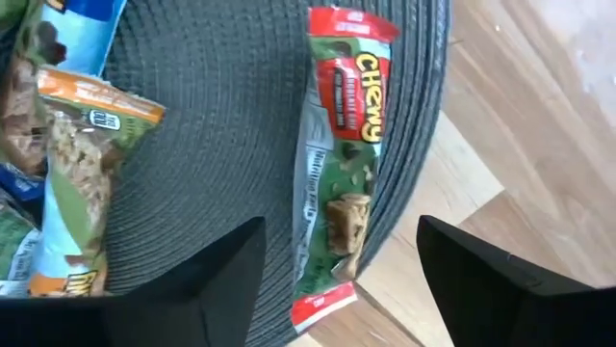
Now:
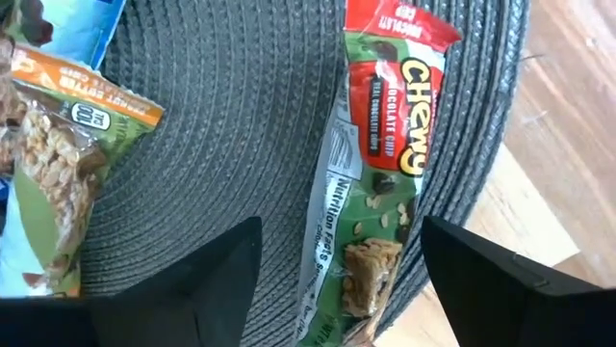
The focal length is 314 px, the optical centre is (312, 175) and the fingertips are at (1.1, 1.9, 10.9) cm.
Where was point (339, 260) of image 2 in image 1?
[323, 214]
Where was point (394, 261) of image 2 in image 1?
[364, 210]
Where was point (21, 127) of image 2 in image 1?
[50, 135]
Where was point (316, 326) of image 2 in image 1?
[310, 267]
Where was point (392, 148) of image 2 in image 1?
[354, 123]
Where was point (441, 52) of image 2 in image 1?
[387, 43]
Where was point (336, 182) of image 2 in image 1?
[314, 154]
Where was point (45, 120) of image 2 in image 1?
[71, 126]
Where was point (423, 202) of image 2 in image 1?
[384, 163]
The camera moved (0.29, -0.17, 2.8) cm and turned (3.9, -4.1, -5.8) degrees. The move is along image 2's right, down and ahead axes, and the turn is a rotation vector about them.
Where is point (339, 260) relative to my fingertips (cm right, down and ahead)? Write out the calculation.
Match in image 1: (323, 214)
Lens distortion: small
With the camera's turn undone = (323, 214) rotated by (-3.9, 4.1, 5.8) degrees = (341, 238)
Shift in y = 238 - 260 = -22 px
Pixels from centre = 238 - 175 = 63 px
Depth = (focal length × move down - pixels from centre × move ahead) / shift = (314 × (-0.17) - 63 × 2.8) / (-22) = (-53.38 - 176.4) / (-22) = -229.78 / (-22) = 10.4 cm
Right of the camera = (x - centre x) × depth / focal length = (339 - 312) × 10.4 / 314 = 0.9 cm
Down from the camera = (y - centre y) × depth / focal length = (260 - 175) × 10.4 / 314 = 2.8 cm
Offset = (right, down, depth) - fingertips = (0.9, 2.8, 10.4) - (1.1, 1.9, 10.9) = (-0.2, 0.9, -0.5) cm
Is that point where the fingertips would close? yes
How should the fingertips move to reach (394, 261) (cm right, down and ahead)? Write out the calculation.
Match in image 1: (364, 210)
Lens distortion: small
With the camera's turn undone = (364, 210) rotated by (-3.9, 4.1, 5.8) degrees = (383, 239)
Shift in y = 239 - 261 = -22 px
Pixels from centre = 239 - 175 = 64 px
Depth = (focal length × move down - pixels from centre × move ahead) / shift = (314 × (-0.17) - 64 × 2.8) / (-22) = (-53.38 - 179.2) / (-22) = -232.58 / (-22) = 10.6 cm
Right of the camera = (x - centre x) × depth / focal length = (394 - 312) × 10.6 / 314 = 2.8 cm
Down from the camera = (y - centre y) × depth / focal length = (261 - 175) × 10.6 / 314 = 2.9 cm
Offset = (right, down, depth) - fingertips = (2.8, 2.9, 10.6) - (1.1, 1.9, 10.9) = (1.7, 1.0, -0.3) cm
Is that point where the fingertips would close? yes
